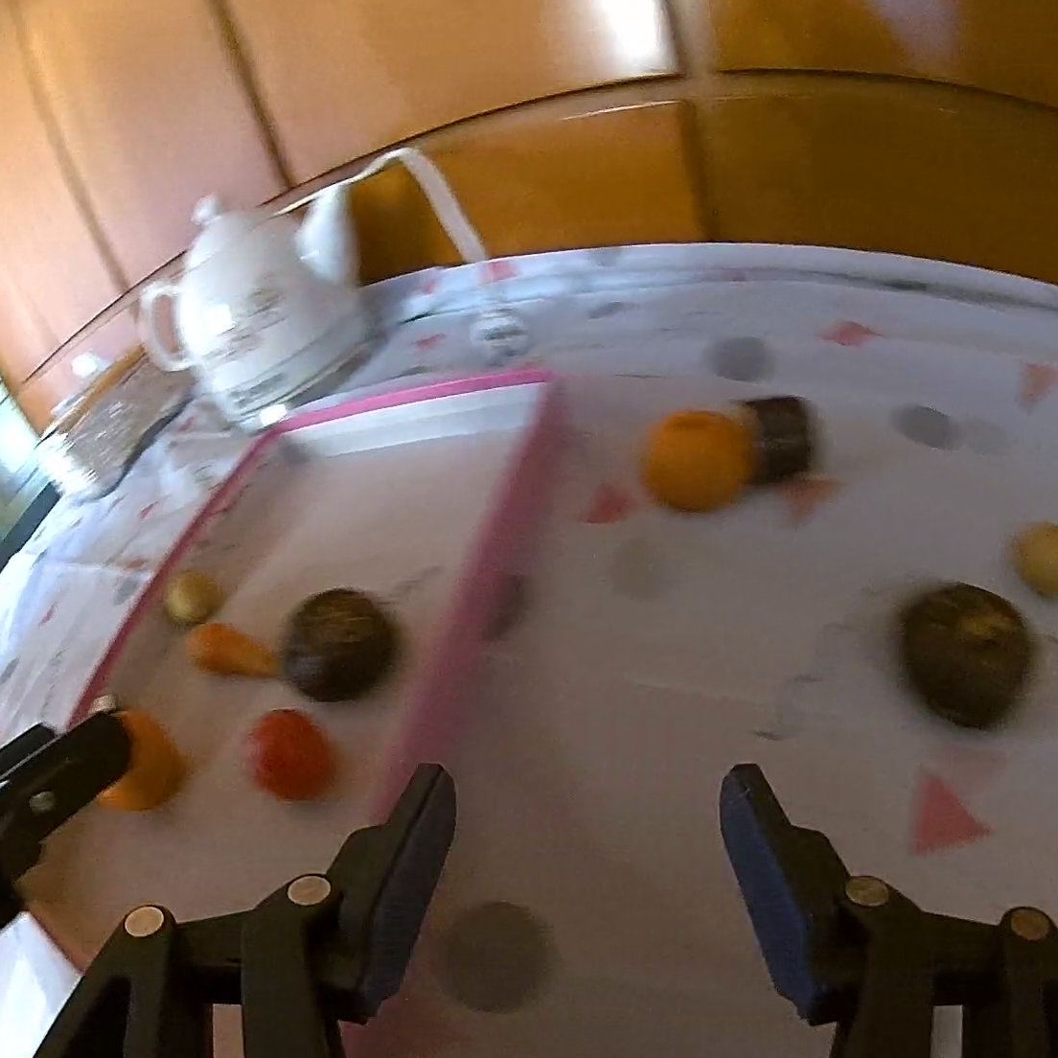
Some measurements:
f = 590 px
The orange located at 697,465 measures 4.2 cm across.
The small yellow fruit located at 1048,556 has a depth from the camera of 16.2 cm.
Looking at the pink tray and the orange located at 697,465, what sits nearer the lens is the orange.
A straight line from the pink tray located at 415,495 to the orange located at 697,465 would be 13.3 cm long.
